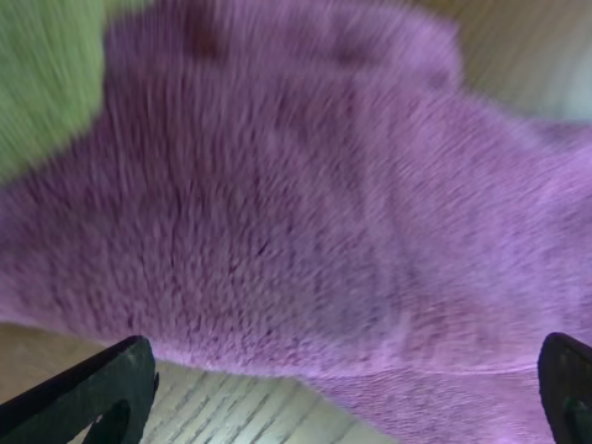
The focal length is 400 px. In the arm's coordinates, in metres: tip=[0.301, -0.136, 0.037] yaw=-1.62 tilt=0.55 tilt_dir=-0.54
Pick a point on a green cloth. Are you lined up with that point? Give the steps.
Green cloth: pixel (25, 42)
Going straight down, the gripper lands at: (315, 340)
Gap right in the picture ≈ -0.065 m
Gap up in the picture ≈ 0.069 m
Picture right, in the arm's axes = (cos(yaw), sin(yaw)) = (cos(-1.62), sin(-1.62)) = (-0.049, -0.999)
Picture up, in the arm's axes = (-sin(yaw), cos(yaw)) = (0.999, -0.049)
Move = gap right * picture right + gap up * picture up = -0.065 * (-0.049, -0.999) + 0.069 * (0.999, -0.049) = (0.072, 0.062) m
Target = tip + move = (0.301, -0.136) + (0.072, 0.062) = (0.373, -0.074) m
Length of the move = sqrt(0.072^2 + 0.062^2) = 0.095 m
Lined up (within 0.02 m)? 0.095 >= 0.02, so no
